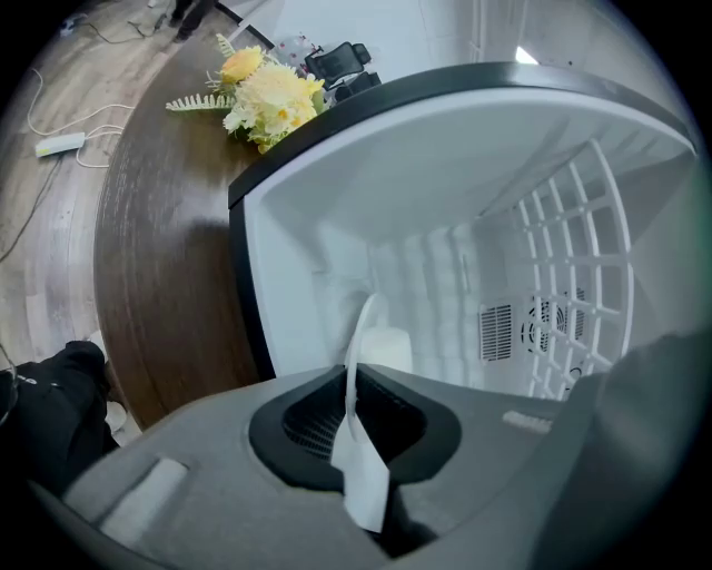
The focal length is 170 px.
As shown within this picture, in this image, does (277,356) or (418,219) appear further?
(418,219)

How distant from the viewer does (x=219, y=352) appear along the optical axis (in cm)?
9.6

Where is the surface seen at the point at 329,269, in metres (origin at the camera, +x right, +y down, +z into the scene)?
(-0.021, -0.012, 0.143)

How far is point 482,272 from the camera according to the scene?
0.21m

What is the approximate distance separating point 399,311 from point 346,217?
180 millimetres

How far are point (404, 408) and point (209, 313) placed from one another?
13.1 cm

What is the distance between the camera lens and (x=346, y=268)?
17.3 cm

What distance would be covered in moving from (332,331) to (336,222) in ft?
0.30

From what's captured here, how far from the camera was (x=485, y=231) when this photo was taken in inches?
7.90

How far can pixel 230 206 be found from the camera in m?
0.09

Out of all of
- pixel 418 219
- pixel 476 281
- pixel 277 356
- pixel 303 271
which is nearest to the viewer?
pixel 277 356

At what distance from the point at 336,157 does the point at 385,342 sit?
0.13 metres

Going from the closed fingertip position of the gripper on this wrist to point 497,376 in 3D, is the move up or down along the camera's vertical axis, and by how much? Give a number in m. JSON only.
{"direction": "down", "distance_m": 0.103}

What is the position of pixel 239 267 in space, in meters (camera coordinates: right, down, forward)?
(-0.070, -0.010, 0.092)

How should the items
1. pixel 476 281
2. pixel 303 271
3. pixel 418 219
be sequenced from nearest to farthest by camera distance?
pixel 303 271
pixel 418 219
pixel 476 281

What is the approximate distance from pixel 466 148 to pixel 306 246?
0.12 meters

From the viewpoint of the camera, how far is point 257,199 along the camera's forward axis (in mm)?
85

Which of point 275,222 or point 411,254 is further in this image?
point 411,254

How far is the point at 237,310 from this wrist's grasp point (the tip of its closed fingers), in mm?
104

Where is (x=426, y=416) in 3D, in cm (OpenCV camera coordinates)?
(2.6, 4.8, 4.8)

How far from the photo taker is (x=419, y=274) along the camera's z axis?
24.6 centimetres

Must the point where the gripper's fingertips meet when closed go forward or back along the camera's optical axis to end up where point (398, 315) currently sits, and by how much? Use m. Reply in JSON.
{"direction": "forward", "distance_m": 0.154}

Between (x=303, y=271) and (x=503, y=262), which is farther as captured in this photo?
(x=503, y=262)

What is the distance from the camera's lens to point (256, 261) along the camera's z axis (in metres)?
0.09

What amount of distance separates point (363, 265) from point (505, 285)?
0.21 m

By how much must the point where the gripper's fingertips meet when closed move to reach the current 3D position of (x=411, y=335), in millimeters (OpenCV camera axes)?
(85, 32, 150)

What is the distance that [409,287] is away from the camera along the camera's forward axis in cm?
25.4
